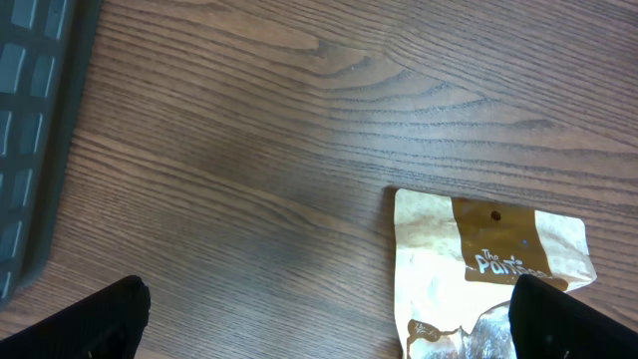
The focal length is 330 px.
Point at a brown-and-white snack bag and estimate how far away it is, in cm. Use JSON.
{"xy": [473, 243], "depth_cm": 24.2}
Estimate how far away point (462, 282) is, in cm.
24.0
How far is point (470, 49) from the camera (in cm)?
24.2
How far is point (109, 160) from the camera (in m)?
0.255
